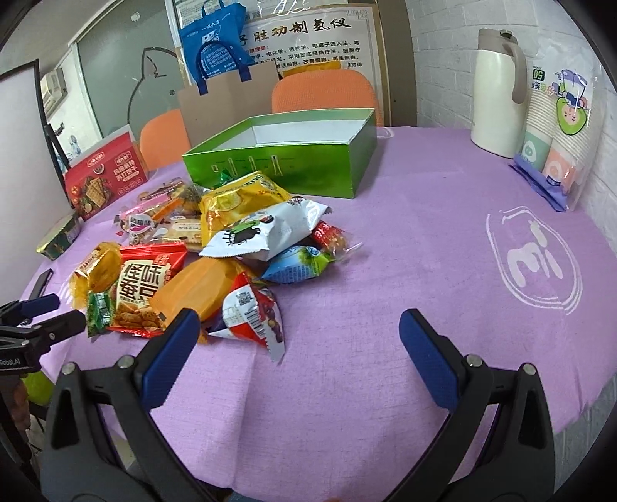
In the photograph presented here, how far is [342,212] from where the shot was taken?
25.5 centimetres

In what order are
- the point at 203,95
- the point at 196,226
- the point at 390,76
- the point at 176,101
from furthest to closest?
the point at 176,101, the point at 390,76, the point at 203,95, the point at 196,226

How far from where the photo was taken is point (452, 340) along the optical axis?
126 mm

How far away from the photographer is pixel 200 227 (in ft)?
0.81

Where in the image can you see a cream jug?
[498,93]

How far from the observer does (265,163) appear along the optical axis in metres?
0.29

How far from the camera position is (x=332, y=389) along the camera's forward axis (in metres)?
0.12

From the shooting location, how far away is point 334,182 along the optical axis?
0.874 ft

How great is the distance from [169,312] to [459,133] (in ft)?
2.01

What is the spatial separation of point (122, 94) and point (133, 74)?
0.516 feet

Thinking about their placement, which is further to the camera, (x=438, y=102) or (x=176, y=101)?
(x=176, y=101)

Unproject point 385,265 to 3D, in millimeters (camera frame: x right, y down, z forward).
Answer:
(74, 19, 189)

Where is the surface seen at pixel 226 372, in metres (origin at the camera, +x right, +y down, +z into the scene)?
(-0.050, 0.090, 0.142)

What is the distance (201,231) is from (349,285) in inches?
6.33

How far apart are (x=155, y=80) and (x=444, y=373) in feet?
5.01

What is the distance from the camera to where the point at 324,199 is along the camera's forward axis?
281 millimetres

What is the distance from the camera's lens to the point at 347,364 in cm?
13.5

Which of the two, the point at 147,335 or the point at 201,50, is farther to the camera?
the point at 201,50
